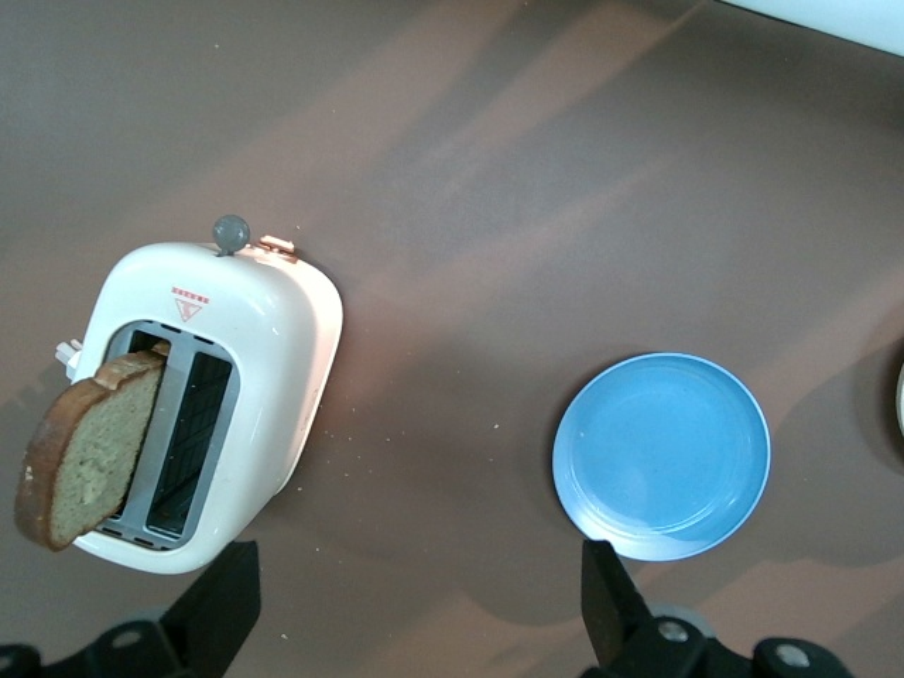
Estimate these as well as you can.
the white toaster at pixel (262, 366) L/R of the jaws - Left.
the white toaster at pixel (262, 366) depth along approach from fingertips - 18.8 centimeters.
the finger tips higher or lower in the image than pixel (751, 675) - Higher.
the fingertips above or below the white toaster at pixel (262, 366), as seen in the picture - Below.
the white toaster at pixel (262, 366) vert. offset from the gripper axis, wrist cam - Up by 3.2 centimeters.
